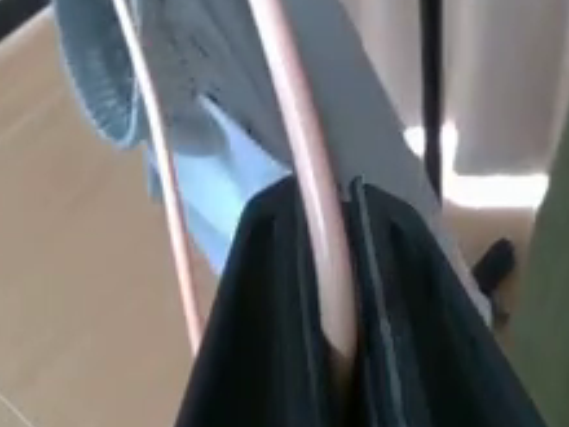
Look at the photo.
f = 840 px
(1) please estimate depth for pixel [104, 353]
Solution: It's roughly 52.6 in from the lens.
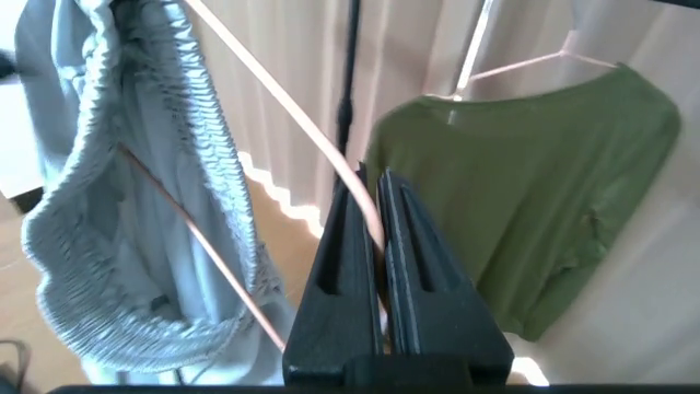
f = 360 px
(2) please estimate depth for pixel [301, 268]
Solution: It's roughly 47.2 in from the lens.
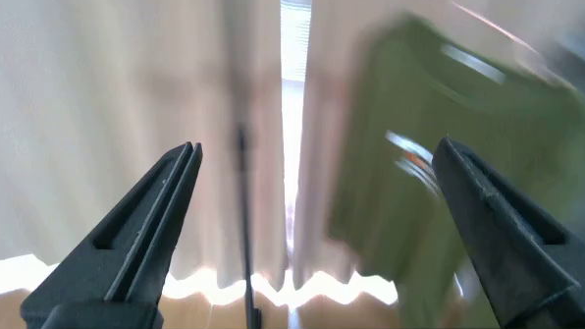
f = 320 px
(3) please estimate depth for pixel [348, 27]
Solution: It's roughly 27.0 in from the lens.
